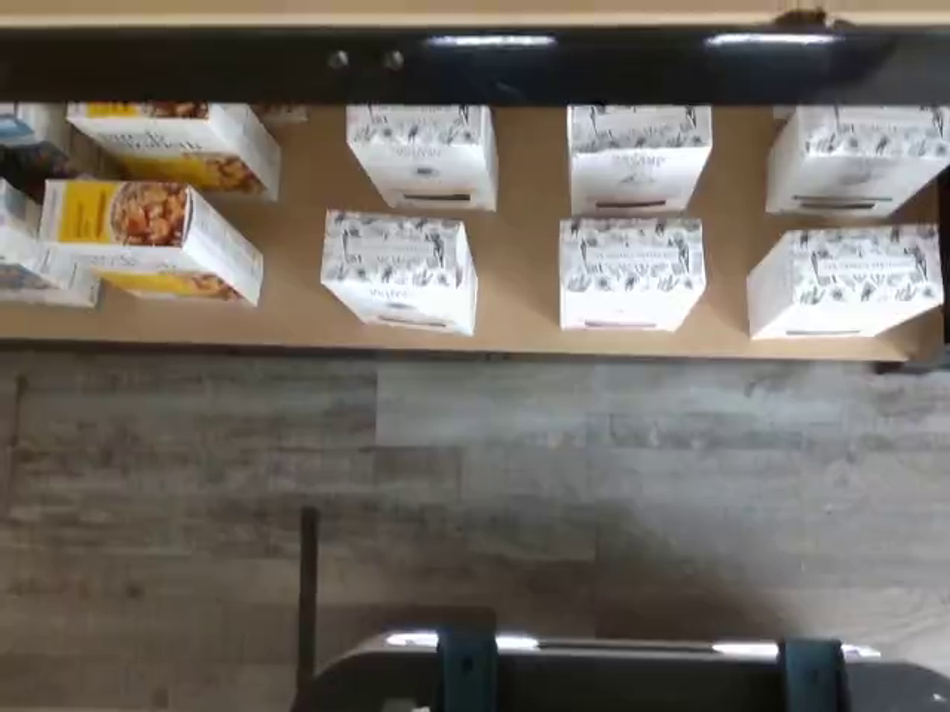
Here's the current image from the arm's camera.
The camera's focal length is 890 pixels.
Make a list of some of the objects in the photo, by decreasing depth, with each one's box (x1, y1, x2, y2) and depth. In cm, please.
1. white yellow food box: [67, 102, 281, 199], 85.3 cm
2. white yellow food box: [0, 179, 99, 307], 84.9 cm
3. white yellow food box: [347, 105, 497, 211], 83.6 cm
4. white patterned box: [567, 105, 712, 217], 80.6 cm
5. white patterned box: [766, 107, 950, 217], 79.0 cm
6. white patterned box: [321, 211, 478, 335], 77.2 cm
7. white yellow food box: [40, 181, 264, 304], 77.2 cm
8. white patterned box: [560, 220, 707, 331], 75.7 cm
9. white patterned box: [747, 224, 944, 338], 73.7 cm

